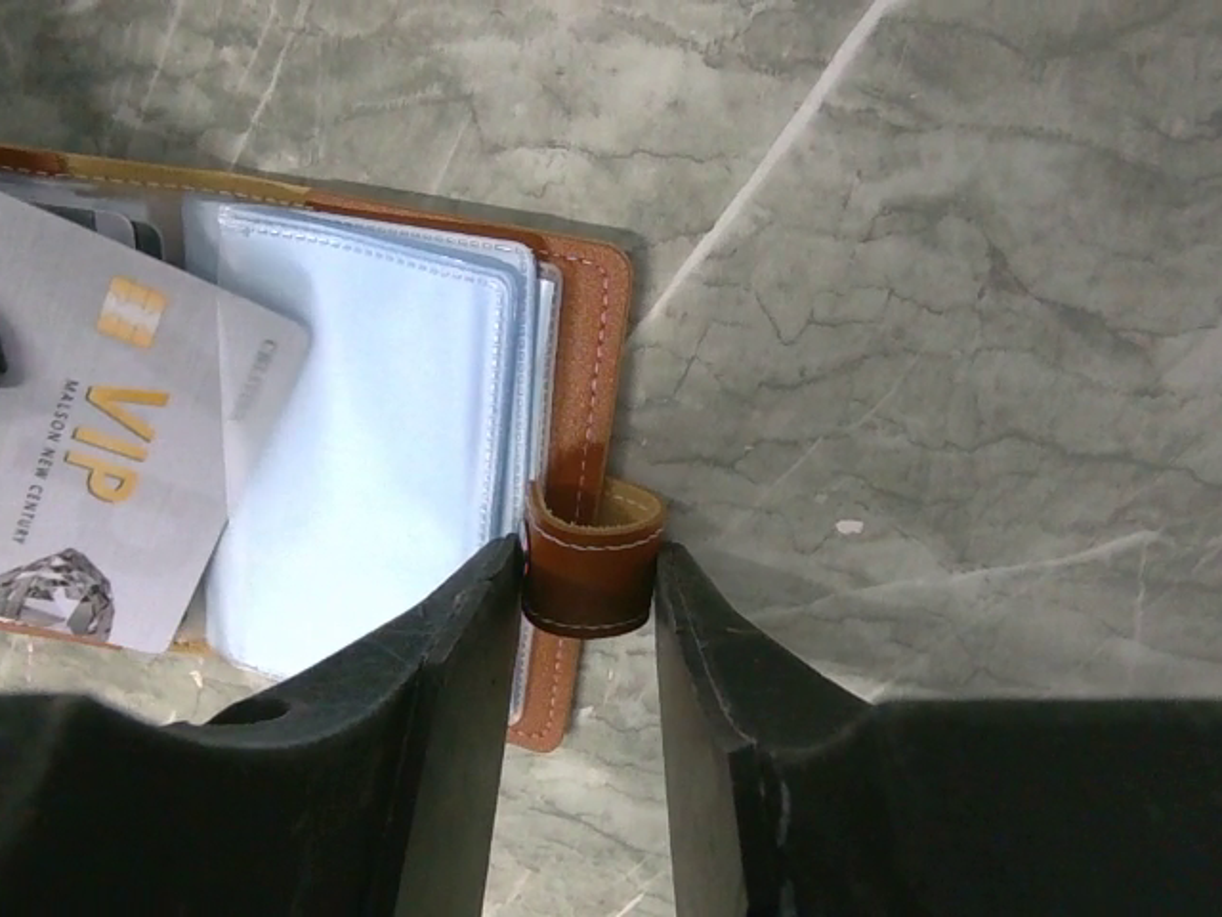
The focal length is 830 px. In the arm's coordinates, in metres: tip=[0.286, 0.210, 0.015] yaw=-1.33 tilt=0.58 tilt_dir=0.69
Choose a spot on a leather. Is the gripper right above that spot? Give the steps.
Leather: pixel (587, 600)
Spot straight below the gripper: (584, 558)
Offset right in the picture ≈ 0.005 m
Offset up in the picture ≈ 0.001 m
Picture right, in the arm's axes = (cos(yaw), sin(yaw)) = (cos(-1.33), sin(-1.33)) = (0.238, -0.971)
Picture up, in the arm's axes = (-sin(yaw), cos(yaw)) = (0.971, 0.238)
Move = offset right × picture right + offset up × picture up = 0.005 × (0.238, -0.971) + 0.001 × (0.971, 0.238) = (0.002, -0.005) m
Target = tip + move = (0.286, 0.210) + (0.002, -0.005) = (0.288, 0.205) m
Distance to move = √(0.002² + (-0.005)²) = 0.005 m
Lined up (within 0.02 m)? 0.005 < 0.02, so yes
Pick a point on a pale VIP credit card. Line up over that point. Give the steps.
Pale VIP credit card: pixel (63, 488)
Spot straight below the gripper: (584, 558)
Offset right in the picture ≈ -0.097 m
Offset up in the picture ≈ 0.009 m
Picture right, in the arm's axes = (cos(yaw), sin(yaw)) = (cos(-1.33), sin(-1.33)) = (0.238, -0.971)
Picture up, in the arm's axes = (-sin(yaw), cos(yaw)) = (0.971, 0.238)
Move = offset right × picture right + offset up × picture up = -0.097 × (0.238, -0.971) + 0.009 × (0.971, 0.238) = (-0.014, 0.096) m
Target = tip + move = (0.286, 0.210) + (-0.014, 0.096) = (0.272, 0.306) m
Distance to move = √((-0.014)² + 0.096²) = 0.097 m
Lined up before the move (within 0.02 m)? 0.097 ≥ 0.02, so no
